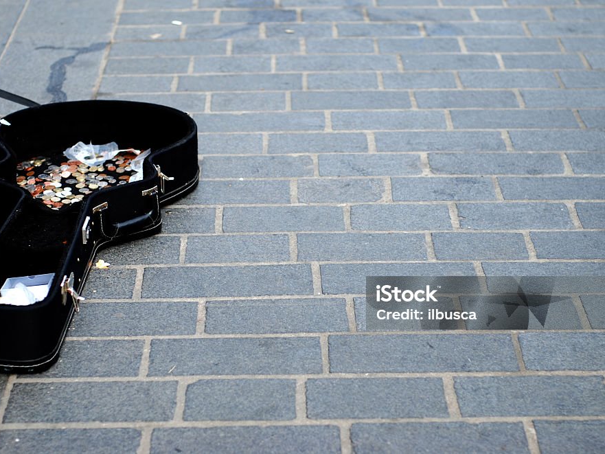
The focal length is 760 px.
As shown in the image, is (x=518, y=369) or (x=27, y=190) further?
(x=27, y=190)

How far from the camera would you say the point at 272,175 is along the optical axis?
332 centimetres

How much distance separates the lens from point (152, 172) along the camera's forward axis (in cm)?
292

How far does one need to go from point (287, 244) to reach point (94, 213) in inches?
28.6

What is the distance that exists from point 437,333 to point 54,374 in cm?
124

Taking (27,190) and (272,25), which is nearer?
(27,190)

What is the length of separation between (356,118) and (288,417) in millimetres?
1873

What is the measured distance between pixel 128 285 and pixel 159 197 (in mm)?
475

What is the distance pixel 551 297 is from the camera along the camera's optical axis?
2.69m

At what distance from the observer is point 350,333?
2.52 m

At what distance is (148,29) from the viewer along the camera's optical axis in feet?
14.8

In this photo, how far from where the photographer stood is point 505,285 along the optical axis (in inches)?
108

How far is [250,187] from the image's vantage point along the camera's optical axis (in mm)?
3245

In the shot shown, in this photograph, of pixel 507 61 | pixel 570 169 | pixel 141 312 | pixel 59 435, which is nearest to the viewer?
pixel 59 435

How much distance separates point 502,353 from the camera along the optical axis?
8.08ft

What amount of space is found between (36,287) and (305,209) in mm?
1102

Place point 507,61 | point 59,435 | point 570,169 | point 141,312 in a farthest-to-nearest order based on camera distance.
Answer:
point 507,61, point 570,169, point 141,312, point 59,435

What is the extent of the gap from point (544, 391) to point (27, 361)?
159 cm

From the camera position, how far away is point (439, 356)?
244cm

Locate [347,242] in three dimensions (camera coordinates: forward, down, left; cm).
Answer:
(292, 6, -17)

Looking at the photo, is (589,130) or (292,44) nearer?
(589,130)

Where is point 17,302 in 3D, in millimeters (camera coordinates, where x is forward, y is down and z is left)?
(2433, 243, 917)

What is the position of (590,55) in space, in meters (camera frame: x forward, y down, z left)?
(4.30, -0.97, -1.63)
